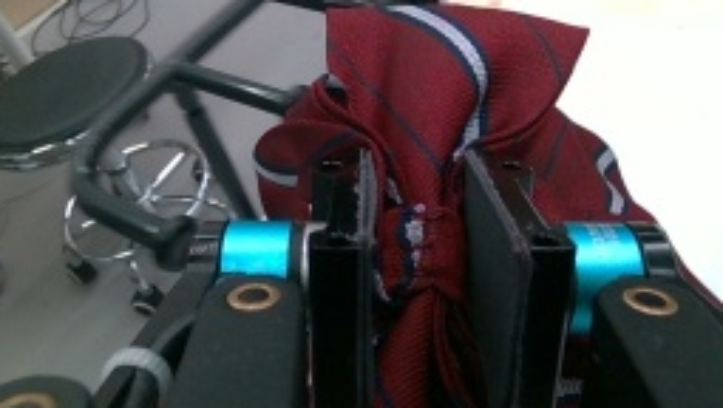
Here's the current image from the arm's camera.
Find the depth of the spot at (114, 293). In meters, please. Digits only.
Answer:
1.28
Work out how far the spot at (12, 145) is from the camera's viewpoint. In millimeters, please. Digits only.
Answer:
951
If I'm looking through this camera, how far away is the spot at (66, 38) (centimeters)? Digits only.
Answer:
213
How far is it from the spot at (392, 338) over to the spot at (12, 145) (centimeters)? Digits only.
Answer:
102
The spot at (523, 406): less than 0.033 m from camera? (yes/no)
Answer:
No
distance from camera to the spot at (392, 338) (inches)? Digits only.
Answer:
4
